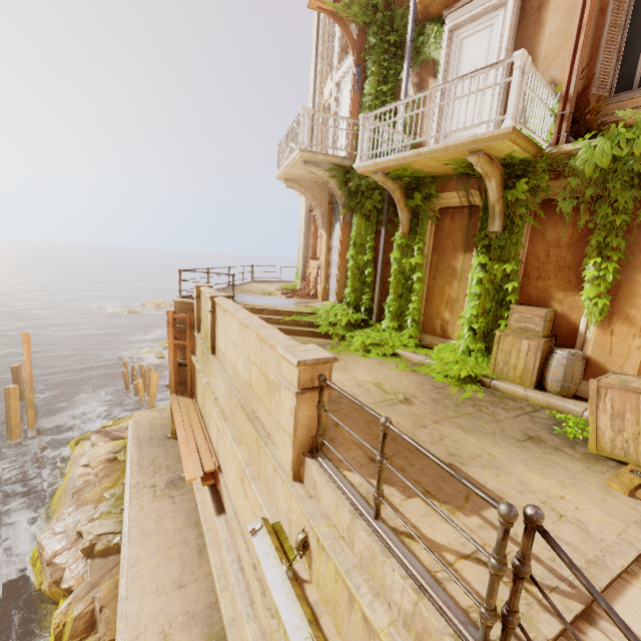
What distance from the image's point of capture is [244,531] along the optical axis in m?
5.96

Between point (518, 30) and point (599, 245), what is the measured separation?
16.1 feet

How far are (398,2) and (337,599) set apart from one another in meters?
12.9

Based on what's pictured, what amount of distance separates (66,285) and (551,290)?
93.0 m

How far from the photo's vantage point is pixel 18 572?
10414 millimetres

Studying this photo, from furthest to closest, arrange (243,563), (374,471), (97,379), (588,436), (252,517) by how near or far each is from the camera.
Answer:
(97,379)
(243,563)
(252,517)
(588,436)
(374,471)

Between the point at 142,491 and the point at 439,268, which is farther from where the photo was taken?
the point at 142,491

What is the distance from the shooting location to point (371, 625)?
2.58 metres

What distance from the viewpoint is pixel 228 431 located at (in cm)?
636

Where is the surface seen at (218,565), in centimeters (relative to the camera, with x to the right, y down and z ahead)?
(-220, 531, 695)

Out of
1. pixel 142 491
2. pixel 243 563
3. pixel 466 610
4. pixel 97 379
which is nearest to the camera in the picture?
pixel 466 610

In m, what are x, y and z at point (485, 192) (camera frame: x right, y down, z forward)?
(3.57, -2.77, 6.95)

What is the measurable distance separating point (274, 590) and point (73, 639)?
7471 millimetres

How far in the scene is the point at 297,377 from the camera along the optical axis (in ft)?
12.0

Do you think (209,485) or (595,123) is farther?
(209,485)

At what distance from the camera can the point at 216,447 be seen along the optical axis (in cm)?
808

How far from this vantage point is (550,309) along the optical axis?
6.18m

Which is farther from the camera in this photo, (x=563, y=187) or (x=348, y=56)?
(x=348, y=56)

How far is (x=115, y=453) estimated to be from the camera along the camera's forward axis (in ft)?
43.3

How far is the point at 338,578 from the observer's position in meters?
3.02

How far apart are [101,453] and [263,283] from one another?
36.0ft

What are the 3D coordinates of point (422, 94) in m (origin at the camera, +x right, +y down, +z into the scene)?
(2.01, -4.46, 6.33)

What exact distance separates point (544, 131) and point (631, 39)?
77.1 inches
